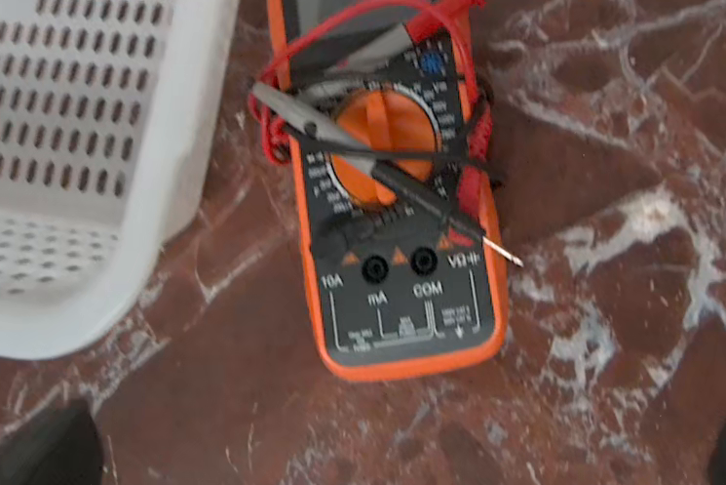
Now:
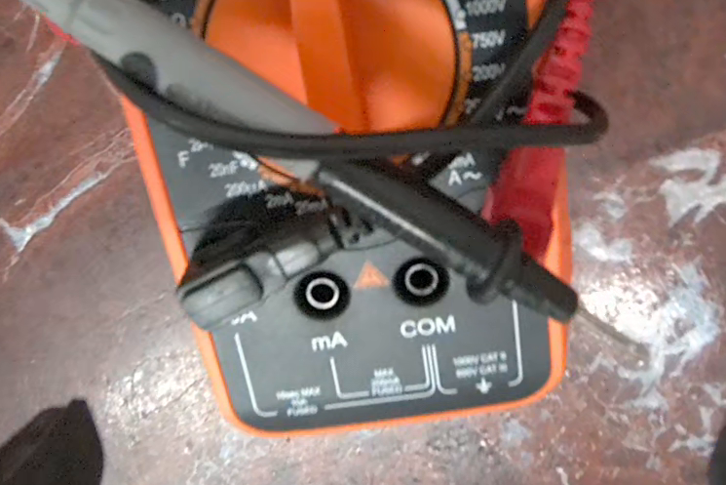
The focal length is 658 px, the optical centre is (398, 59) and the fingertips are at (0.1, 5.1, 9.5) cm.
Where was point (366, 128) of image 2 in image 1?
[396, 155]
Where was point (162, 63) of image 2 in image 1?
[319, 127]
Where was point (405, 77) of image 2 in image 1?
[414, 150]
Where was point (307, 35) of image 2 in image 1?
[373, 128]
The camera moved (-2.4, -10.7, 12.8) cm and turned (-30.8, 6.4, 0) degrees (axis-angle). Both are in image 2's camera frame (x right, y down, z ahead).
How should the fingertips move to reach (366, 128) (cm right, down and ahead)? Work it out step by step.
In image 1: (396, 155)
Lens distortion: small
Without the rotation = (396, 155) rotated by (30.8, -6.4, 0) degrees = (317, -215)
Disparity in y = -215 - 128 = -343 px
Pixels from centre = -215 - 59 = -274 px
Depth = (focal length · move down - pixels from centre · move ahead) / disparity = (658 · (-10.7) - (-274) · 12.8) / (-343) = (-7040.6 - (-3507.2)) / (-343) = -3533.4 / (-343) = 10.3 cm
Right of the camera = (x - centre x) · depth / focal length = (366 - 398) · 10.3 / 658 = -0.5 cm
Down from the camera = (y - centre y) · depth / focal length = (128 - 59) · 10.3 / 658 = 1.1 cm
From the fingertips = (right, down, depth) - fingertips = (-0.5, 1.1, 10.3) - (0.1, 5.1, 9.5) = (-0.6, -4.0, 0.8) cm
If I closed now, would that point be between the fingertips? no
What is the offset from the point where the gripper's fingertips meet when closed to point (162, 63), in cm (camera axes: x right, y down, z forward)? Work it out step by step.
In image 1: (319, 127)
Lens distortion: small
Without the rotation = (319, 127) rotated by (30.8, -6.4, 0) degrees = (230, -249)
Disparity in y = -249 - 63 = -312 px
Pixels from centre = -249 - 59 = -308 px
Depth = (focal length · move down - pixels from centre · move ahead) / disparity = (658 · (-10.7) - (-308) · 12.8) / (-312) = (-7040.6 - (-3942.4)) / (-312) = -3098.2 / (-312) = 9.9 cm
Right of the camera = (x - centre x) · depth / focal length = (162 - 398) · 9.9 / 658 = -3.6 cm
Down from the camera = (y - centre y) · depth / focal length = (63 - 59) · 9.9 / 658 = 0.1 cm
From the fingertips = (right, down, depth) - fingertips = (-3.6, 0.1, 9.9) - (0.1, 5.1, 9.5) = (-3.7, -5.0, 0.4) cm
If I closed now, would that point be between the fingertips? no
